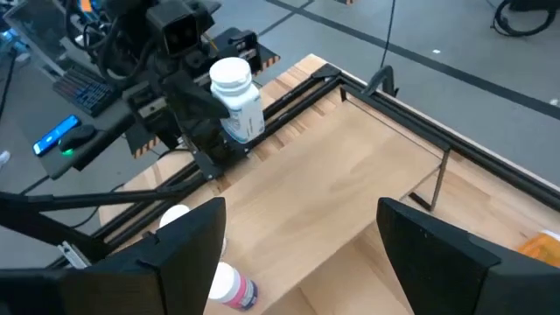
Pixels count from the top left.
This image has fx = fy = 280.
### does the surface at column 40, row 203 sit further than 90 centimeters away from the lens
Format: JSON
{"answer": false}

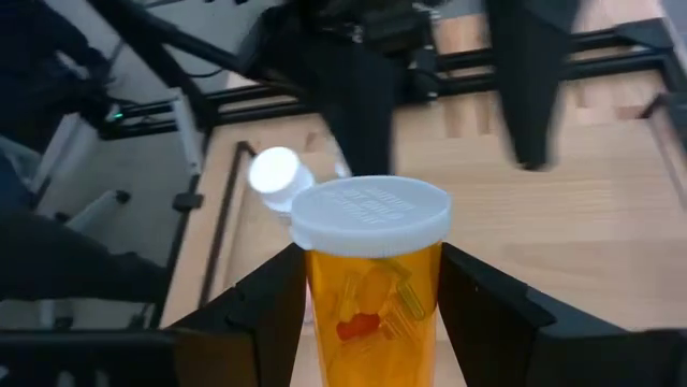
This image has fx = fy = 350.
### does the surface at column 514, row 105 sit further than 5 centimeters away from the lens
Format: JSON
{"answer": true}

